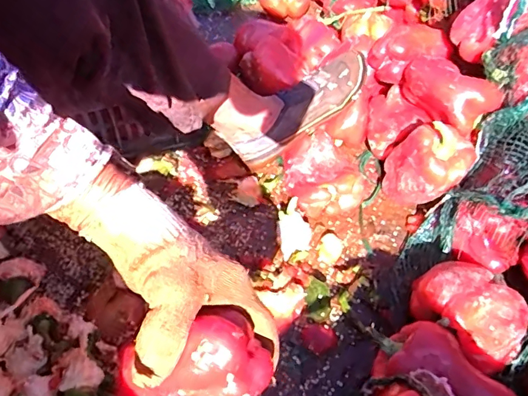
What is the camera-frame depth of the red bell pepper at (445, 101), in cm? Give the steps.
Edge pixels: (407, 64), (495, 110)
True size across the line of sight ≈ 13.7 cm
Size in the image = √((495 − 407)² + (110 − 64)²) = 99 px
Focal length ≈ 450 px
Depth = focal length × true size / size in the image = 450 × 13.7 / 99 = 62.3 cm
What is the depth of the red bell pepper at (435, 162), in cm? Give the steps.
Edge pixels: (456, 129), (388, 198)
True size across the line of sight ≈ 12.9 cm
Size in the image = √((456 − 388)² + (198 − 129)²) = 97 px
Depth = focal length × true size / size in the image = 450 × 12.9 / 97 = 59.8 cm
